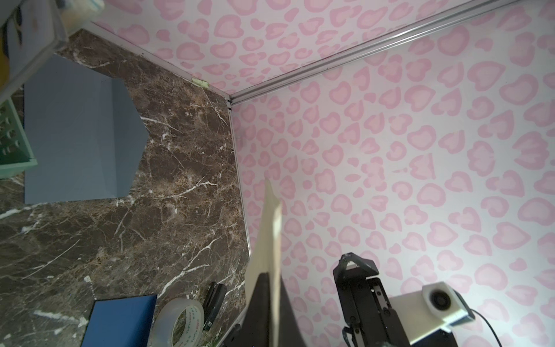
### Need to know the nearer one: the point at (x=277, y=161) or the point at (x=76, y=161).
Of the two, the point at (x=277, y=161) and the point at (x=76, y=161), the one nearest the camera is the point at (x=76, y=161).

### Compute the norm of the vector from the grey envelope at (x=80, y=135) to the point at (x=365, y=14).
The 3D distance between the grey envelope at (x=80, y=135) and the point at (x=365, y=14) comes to 0.661 metres.

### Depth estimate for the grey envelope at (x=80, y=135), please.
The camera sees the grey envelope at (x=80, y=135) at a depth of 0.322 metres.

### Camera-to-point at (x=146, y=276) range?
Seen from the camera, the point at (x=146, y=276) lies at a depth of 0.388 metres.

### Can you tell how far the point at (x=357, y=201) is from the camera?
The estimated depth of the point at (x=357, y=201) from the camera is 0.671 metres.

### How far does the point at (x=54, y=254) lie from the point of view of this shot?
The point at (x=54, y=254) appears at a camera distance of 0.277 metres.

